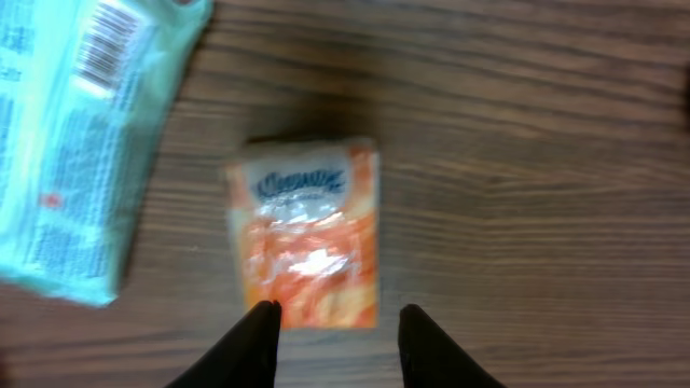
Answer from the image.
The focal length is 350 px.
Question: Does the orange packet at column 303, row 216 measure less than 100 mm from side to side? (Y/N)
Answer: Y

